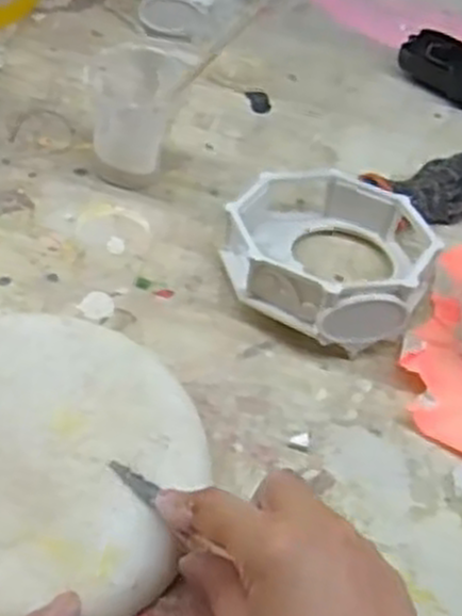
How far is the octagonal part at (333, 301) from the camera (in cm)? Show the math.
Edges: (225, 208), (426, 290)
Actual size ≈ 12.9 cm
Size in the image = sqrt((426 - 225)^2 + (290 - 208)^2) = 217 px
Focal length ≈ 850 px
Depth = focal length * actual size / size in the image = 850 * 12.9 / 217 = 50.5 cm
